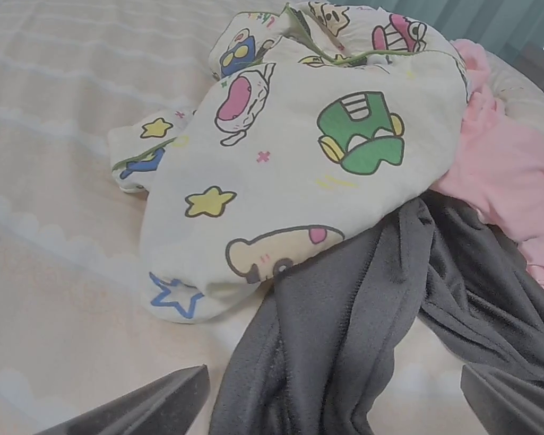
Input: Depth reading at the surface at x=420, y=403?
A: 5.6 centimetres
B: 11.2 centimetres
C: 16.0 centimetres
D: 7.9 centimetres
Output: B
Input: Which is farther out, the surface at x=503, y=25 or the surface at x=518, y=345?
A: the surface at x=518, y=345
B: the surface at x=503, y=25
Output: B
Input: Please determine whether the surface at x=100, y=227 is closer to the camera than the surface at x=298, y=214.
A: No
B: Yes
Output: A
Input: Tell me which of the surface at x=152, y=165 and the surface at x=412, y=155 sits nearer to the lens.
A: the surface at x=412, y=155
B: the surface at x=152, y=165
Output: A
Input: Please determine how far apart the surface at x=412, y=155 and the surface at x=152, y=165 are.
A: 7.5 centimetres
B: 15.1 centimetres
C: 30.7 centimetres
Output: B
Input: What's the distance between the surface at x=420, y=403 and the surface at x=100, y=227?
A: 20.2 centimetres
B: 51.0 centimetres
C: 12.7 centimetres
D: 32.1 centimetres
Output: A
